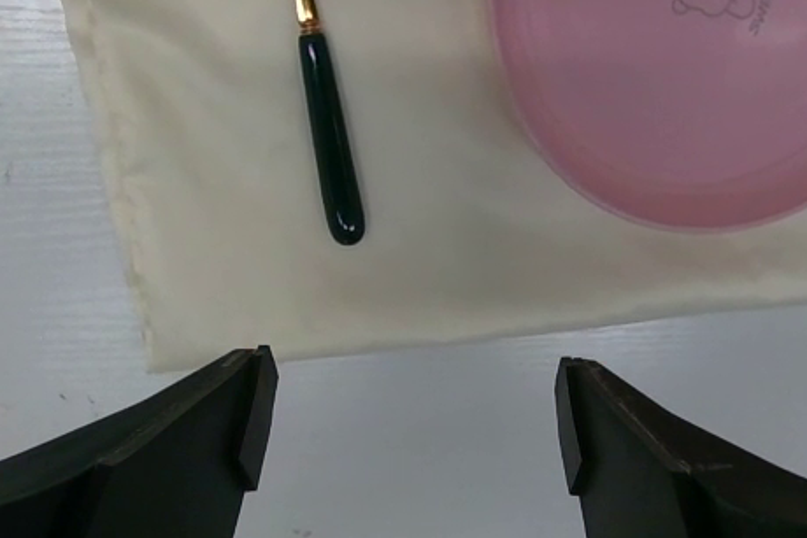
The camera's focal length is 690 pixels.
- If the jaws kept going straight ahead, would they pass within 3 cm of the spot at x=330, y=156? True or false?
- false
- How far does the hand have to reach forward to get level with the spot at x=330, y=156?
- about 13.0 cm
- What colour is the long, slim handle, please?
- Dark green, almost black
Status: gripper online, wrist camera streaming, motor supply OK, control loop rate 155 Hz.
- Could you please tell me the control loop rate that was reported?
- 155 Hz
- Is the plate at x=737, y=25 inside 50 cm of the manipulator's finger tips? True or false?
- true
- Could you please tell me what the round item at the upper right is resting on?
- It is resting on a cream-coloured cloth.
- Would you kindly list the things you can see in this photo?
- A pink dish, a dark-handled utensil, a cream cloth, a white tabletop and two black gripper fingers
